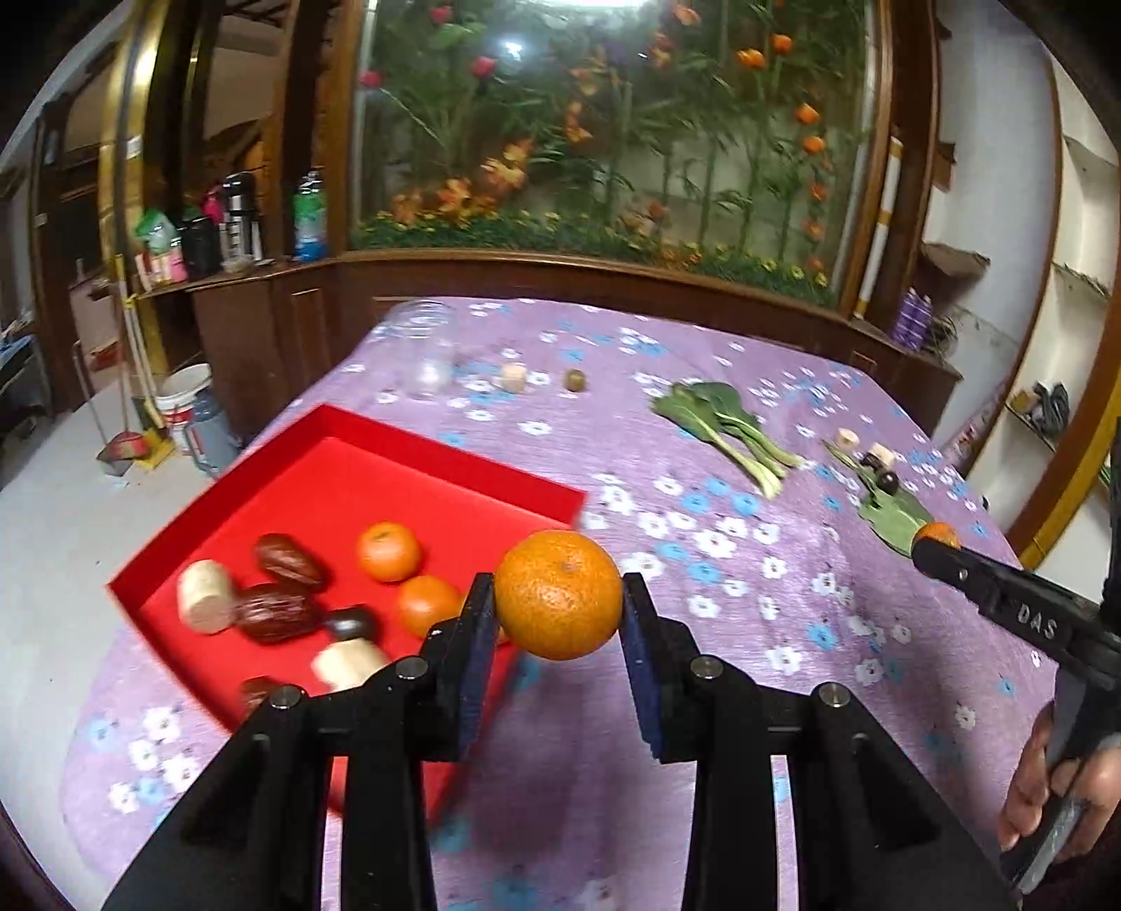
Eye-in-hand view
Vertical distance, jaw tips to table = 10.7 cm
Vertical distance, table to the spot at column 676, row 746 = 13.7 cm
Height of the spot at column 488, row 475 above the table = 2.3 cm
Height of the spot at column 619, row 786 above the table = 0.0 cm
